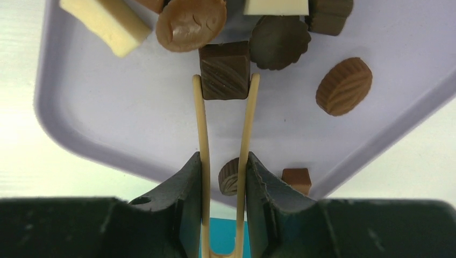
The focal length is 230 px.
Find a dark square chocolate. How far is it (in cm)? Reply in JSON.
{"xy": [225, 70], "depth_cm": 11.0}
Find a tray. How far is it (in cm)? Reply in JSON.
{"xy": [108, 108], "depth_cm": 15.2}
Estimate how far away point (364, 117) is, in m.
0.163
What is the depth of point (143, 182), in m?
0.200
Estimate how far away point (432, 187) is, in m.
0.218
